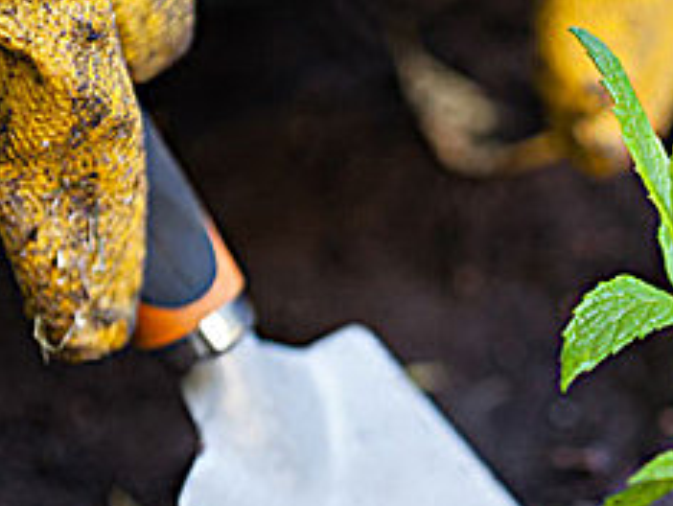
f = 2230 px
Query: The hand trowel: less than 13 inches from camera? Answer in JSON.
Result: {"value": false}
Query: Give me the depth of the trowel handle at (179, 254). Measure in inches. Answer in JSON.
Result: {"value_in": 25.0}
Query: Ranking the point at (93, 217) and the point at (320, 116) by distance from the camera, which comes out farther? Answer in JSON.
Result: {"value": "point at (320, 116)"}
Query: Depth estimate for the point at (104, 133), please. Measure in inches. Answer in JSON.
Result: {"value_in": 23.1}
